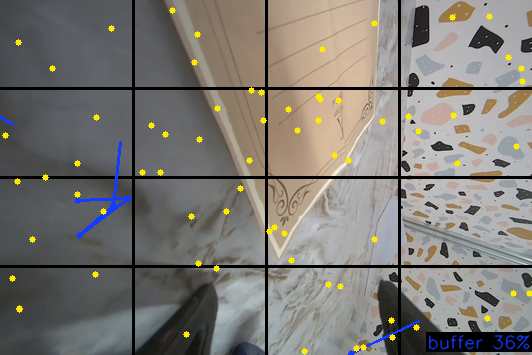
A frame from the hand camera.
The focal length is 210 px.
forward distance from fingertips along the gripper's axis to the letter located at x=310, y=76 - 7.4 cm.
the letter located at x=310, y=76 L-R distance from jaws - Right: 0.9 cm.
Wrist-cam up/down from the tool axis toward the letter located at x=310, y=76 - Up.
